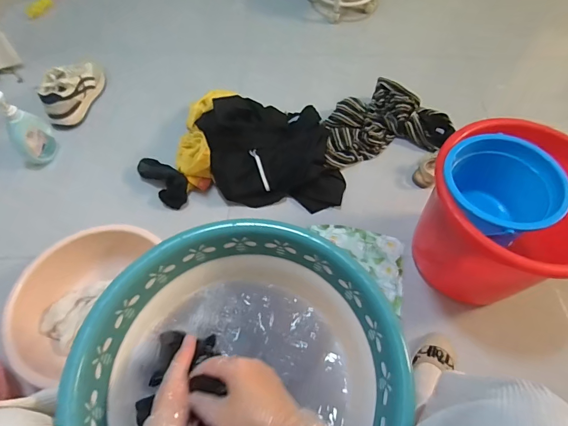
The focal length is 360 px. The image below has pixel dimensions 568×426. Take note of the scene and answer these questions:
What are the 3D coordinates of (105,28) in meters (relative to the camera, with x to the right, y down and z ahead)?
(-0.739, -0.768, 1.537)

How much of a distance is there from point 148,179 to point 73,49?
0.748 meters

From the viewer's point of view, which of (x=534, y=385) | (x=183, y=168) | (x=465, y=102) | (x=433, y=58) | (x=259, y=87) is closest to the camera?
(x=534, y=385)

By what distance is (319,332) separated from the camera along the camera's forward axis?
540 millimetres

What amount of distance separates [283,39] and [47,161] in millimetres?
1070

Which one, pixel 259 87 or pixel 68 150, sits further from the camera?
pixel 259 87

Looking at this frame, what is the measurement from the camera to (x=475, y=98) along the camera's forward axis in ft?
6.745

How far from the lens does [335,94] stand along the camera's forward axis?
4.145 ft

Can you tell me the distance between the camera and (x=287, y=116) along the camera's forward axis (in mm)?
1092

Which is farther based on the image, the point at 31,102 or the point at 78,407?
the point at 31,102

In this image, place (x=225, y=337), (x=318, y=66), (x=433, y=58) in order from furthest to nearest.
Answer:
(x=433, y=58) → (x=318, y=66) → (x=225, y=337)

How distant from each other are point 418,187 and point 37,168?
1.058 m

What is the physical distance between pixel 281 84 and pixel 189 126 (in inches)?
16.40

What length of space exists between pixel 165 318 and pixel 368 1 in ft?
4.667

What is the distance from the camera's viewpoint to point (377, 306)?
0.442 metres

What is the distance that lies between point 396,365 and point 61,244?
2.290 feet

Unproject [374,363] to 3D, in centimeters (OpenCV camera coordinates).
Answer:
(11.3, 18.6, 44.6)

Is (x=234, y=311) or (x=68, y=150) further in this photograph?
(x=68, y=150)

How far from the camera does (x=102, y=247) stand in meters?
0.807

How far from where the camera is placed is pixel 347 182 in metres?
1.037

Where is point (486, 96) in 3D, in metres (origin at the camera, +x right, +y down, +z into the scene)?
(1.174, -0.676, 2.070)

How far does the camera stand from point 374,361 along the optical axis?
448mm

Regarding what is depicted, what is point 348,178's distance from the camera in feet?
3.409
